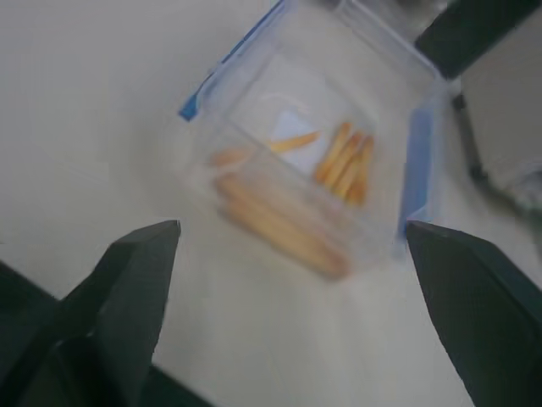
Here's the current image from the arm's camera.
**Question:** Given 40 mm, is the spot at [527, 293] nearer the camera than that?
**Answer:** No.

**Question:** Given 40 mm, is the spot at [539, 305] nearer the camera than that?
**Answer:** No.

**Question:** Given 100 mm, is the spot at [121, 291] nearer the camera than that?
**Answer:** Yes.

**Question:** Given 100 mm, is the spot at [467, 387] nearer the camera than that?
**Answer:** Yes.

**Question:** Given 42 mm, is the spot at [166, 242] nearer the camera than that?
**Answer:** No.

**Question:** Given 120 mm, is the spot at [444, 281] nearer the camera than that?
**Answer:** Yes.

